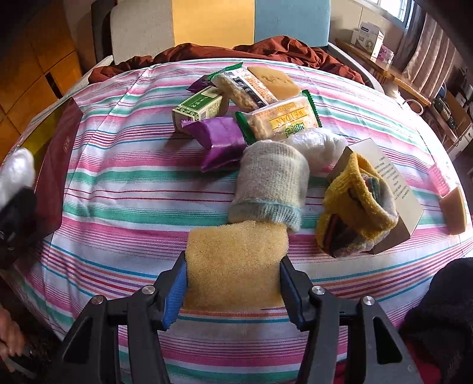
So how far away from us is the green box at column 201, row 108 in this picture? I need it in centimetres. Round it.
17 cm.
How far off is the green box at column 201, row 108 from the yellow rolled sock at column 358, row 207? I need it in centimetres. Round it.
17 cm.
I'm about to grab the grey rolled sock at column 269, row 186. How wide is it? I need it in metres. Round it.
0.05 m.
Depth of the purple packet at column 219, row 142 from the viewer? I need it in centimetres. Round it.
15 cm.
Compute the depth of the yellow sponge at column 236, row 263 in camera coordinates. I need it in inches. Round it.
4 in.
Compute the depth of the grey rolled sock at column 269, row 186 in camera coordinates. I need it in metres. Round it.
0.12 m.
